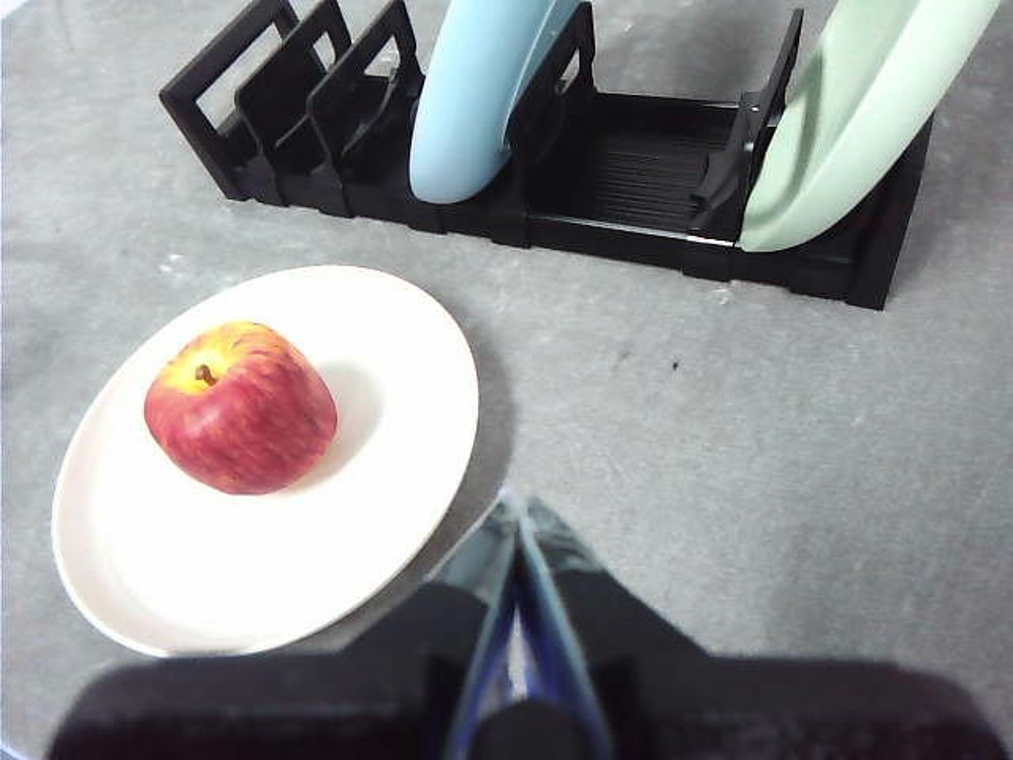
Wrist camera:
The apple at x=241, y=410 width, in cm?
7.3 cm
Please report the distance between the lens and the apple at x=241, y=410. Use cm.
28.1 cm
